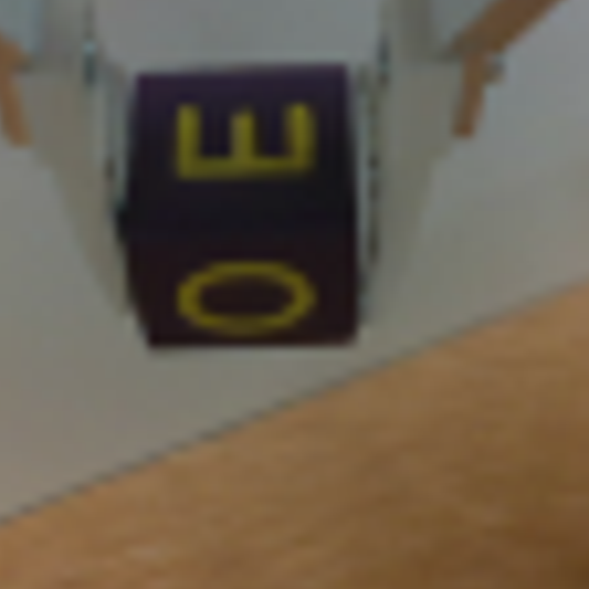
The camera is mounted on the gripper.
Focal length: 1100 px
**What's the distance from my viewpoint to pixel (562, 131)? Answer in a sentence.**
Pixel (562, 131) lies at roughly 41.2 cm from the camera.

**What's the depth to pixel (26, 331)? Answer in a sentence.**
The distance from the camera to pixel (26, 331) comes out to 37.8 cm.

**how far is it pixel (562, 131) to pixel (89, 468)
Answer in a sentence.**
A straight line from pixel (562, 131) to pixel (89, 468) would be 21.5 cm long.

